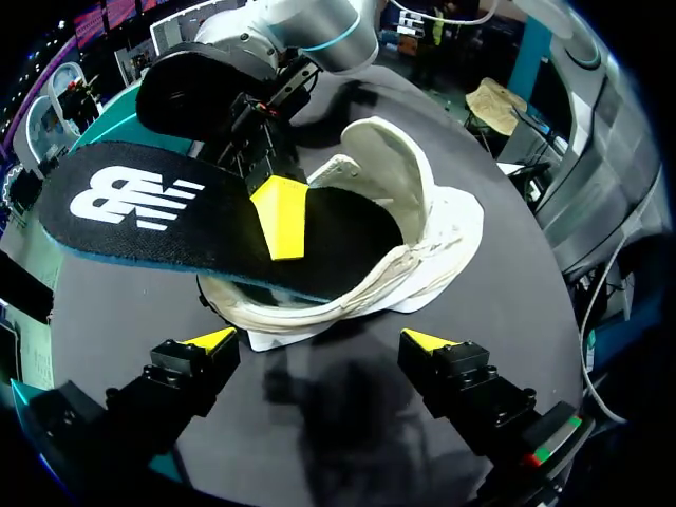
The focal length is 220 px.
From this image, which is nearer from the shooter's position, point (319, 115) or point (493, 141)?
point (319, 115)

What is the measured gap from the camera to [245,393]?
0.167 meters

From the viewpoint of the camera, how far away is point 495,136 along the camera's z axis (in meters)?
1.595

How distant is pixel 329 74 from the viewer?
545mm

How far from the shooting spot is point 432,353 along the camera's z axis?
2.97 inches

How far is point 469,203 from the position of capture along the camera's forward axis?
0.642ft

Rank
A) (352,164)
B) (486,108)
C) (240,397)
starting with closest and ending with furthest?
(352,164) < (240,397) < (486,108)

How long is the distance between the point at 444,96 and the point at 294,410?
3.363m

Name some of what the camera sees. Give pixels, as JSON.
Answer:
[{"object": "insole", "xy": [136, 206]}]

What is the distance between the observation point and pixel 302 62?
96mm

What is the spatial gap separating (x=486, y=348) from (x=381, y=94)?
0.588 metres

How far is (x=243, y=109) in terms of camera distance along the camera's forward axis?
108 mm

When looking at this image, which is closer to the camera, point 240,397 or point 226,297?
point 226,297

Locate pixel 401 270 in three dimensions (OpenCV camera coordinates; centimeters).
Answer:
(4.5, 1.1, 13.5)

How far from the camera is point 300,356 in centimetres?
18.7

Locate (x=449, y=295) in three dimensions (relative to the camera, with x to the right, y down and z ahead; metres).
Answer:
(0.131, 0.046, 0.217)

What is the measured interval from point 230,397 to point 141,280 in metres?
0.190

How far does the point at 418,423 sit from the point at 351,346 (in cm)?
10.6
